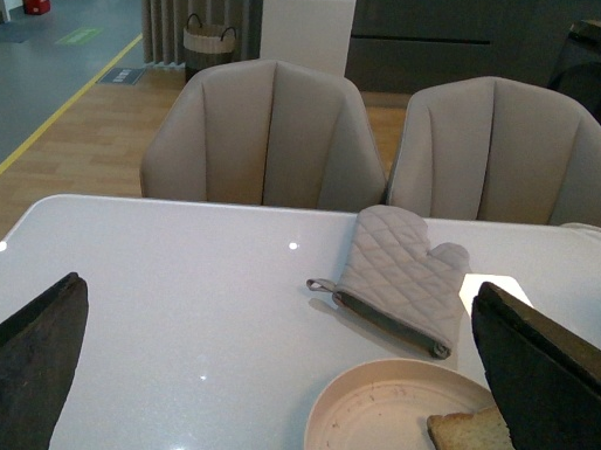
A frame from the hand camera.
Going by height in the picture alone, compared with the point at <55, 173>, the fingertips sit lower.
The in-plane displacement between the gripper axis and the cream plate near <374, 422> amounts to 12 cm right and 34 cm down.
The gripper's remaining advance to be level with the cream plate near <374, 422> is 19 cm.
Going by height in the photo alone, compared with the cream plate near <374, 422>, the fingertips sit higher.
